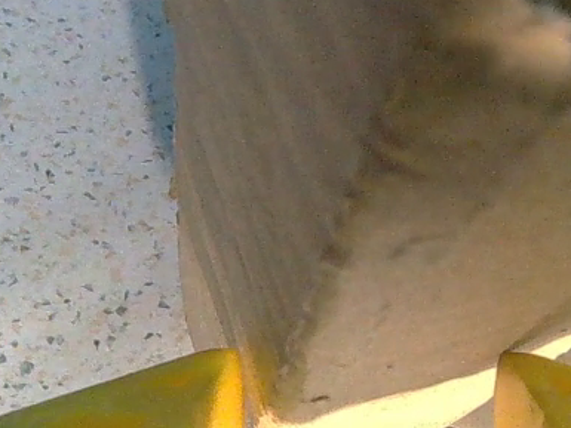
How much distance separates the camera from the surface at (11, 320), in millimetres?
Around 178 millimetres.
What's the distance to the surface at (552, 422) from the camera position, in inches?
I'd estimate 2.6 inches.
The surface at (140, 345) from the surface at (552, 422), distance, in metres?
Roughly 0.144 metres.
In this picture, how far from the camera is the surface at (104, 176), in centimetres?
20.2 centimetres or so.
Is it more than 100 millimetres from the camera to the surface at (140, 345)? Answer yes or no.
yes
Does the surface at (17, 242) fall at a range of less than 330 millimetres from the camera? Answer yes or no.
yes
